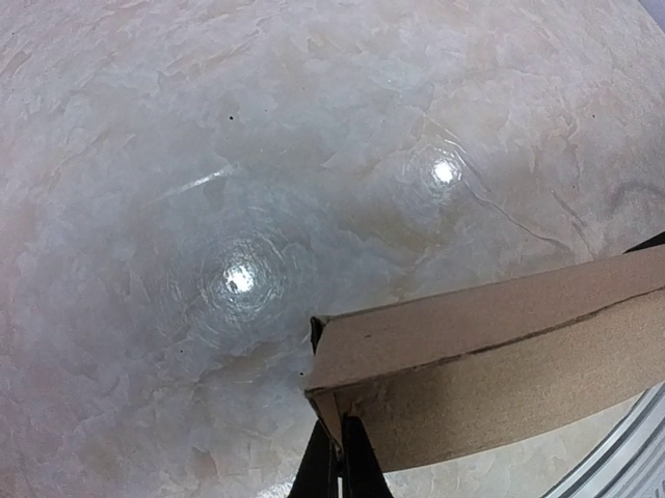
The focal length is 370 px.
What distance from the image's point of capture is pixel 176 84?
0.721 feet

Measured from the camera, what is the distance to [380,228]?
0.210m

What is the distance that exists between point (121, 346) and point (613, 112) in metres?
0.428

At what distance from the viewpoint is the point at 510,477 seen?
0.603 feet

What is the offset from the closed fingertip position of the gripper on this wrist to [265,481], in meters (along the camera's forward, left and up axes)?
(0.081, 0.039, -0.079)

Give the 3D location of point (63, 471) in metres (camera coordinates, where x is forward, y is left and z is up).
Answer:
(0.161, 0.175, -0.144)

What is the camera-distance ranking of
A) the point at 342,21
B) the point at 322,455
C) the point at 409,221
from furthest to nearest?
the point at 342,21 > the point at 409,221 > the point at 322,455

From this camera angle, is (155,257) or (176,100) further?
(176,100)

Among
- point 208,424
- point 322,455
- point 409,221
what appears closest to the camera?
point 322,455

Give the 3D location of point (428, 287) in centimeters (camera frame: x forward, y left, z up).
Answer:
(20.5, -5.4, -2.2)

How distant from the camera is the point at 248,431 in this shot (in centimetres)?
18.1

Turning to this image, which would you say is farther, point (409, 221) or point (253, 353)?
point (409, 221)

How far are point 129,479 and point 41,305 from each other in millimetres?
123

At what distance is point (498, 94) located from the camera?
9.42 inches

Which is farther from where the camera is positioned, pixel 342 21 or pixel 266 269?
pixel 342 21

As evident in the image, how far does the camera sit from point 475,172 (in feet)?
0.732

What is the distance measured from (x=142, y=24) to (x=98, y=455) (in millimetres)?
315

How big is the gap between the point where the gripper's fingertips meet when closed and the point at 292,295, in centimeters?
11.0

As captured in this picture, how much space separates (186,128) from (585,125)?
0.307m

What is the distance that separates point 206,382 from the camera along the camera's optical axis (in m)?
0.185

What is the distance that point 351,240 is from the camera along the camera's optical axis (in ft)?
0.680

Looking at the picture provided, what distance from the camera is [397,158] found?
0.220 meters

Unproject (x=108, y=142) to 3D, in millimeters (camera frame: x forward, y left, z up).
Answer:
(207, 151, 72)

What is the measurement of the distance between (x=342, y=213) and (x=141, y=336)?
5.37 inches

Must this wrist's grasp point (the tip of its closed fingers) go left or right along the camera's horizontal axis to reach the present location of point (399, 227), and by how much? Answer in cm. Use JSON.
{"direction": "right", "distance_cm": 3.7}

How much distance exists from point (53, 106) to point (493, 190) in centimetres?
32.8

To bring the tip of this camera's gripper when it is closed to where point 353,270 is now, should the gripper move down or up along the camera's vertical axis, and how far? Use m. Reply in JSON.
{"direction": "up", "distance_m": 0.039}
